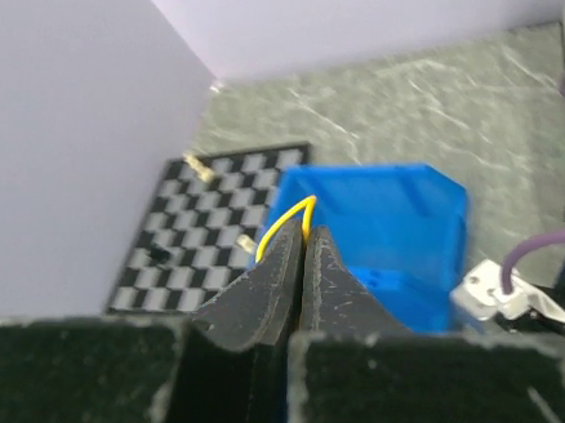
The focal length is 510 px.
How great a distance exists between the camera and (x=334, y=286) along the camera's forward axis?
9.7cm

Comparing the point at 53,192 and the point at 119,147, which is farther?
the point at 119,147

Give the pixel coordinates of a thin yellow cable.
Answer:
[283, 216]

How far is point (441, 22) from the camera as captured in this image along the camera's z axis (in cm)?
84.4

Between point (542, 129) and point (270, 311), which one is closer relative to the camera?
point (270, 311)

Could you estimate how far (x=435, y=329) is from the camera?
0.542 meters

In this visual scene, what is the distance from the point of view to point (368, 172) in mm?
630

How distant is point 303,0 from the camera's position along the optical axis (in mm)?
879

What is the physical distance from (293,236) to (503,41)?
0.791m

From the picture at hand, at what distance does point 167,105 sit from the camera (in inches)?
39.34

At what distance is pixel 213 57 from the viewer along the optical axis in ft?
3.488

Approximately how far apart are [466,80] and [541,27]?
14.8 centimetres

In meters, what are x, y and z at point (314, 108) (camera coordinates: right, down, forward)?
(0.058, -0.187, 0.913)

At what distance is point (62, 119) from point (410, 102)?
55.6 cm

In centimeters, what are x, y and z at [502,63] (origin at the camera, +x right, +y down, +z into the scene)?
(34.7, -23.3, 75.4)

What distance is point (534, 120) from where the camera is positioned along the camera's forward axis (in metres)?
0.673

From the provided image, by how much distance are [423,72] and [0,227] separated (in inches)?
26.93

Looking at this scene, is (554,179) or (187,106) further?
(187,106)
